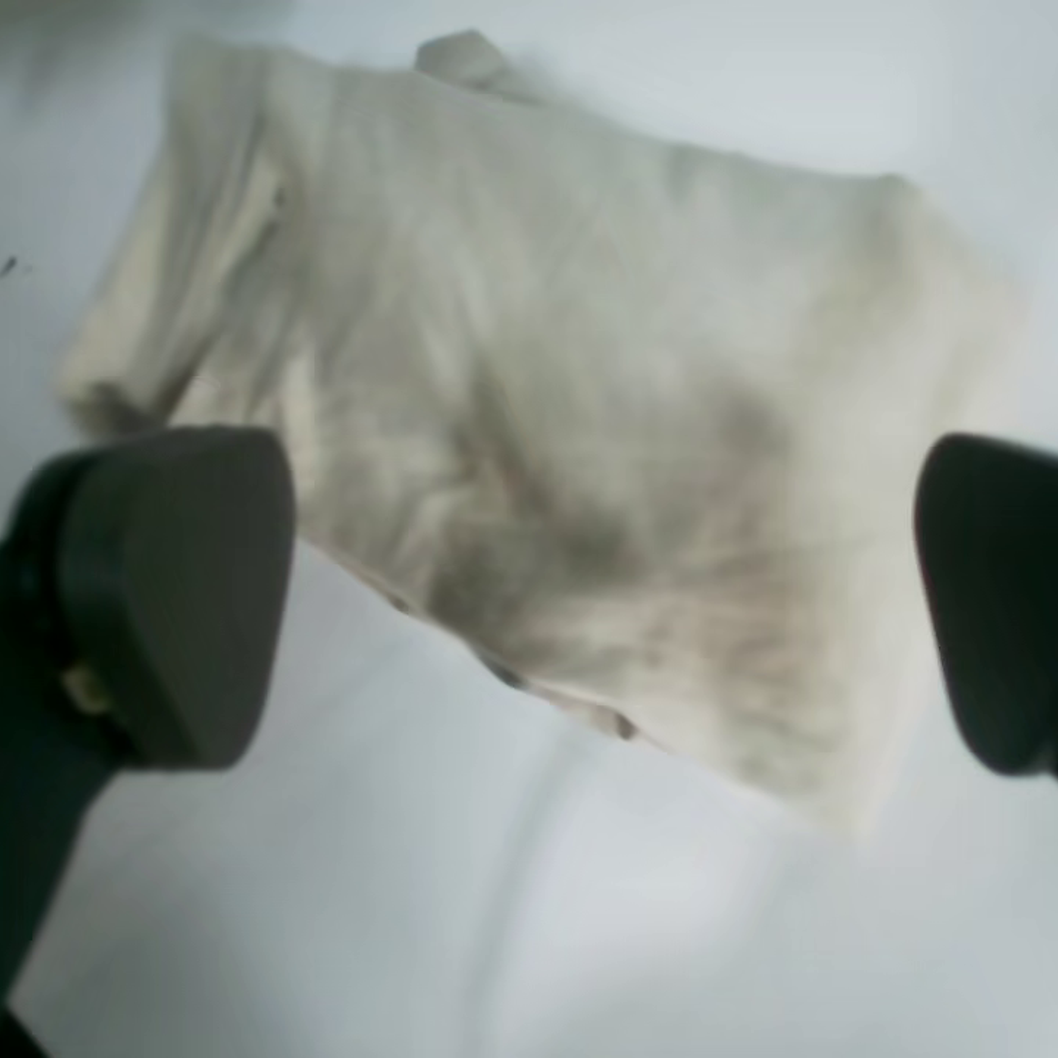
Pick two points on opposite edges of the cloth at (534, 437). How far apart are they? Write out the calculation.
True size ≈ 18.7 cm
Opposite edges: (463, 638), (643, 135)
Apparent size = sqrt((643 - 463)^2 + (638 - 135)^2) = 534 px
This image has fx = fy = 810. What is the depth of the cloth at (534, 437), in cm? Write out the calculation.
Distance from the camera = focal length * true size / apparent size = 810 * 18.7 / 534 = 28.4 cm
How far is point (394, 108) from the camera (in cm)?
31.0
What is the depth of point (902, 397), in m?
0.248
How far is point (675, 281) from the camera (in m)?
0.272
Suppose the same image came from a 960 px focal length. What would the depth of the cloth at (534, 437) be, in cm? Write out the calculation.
Distance from the camera = focal length * true size / apparent size = 960 * 18.7 / 534 = 33.6 cm
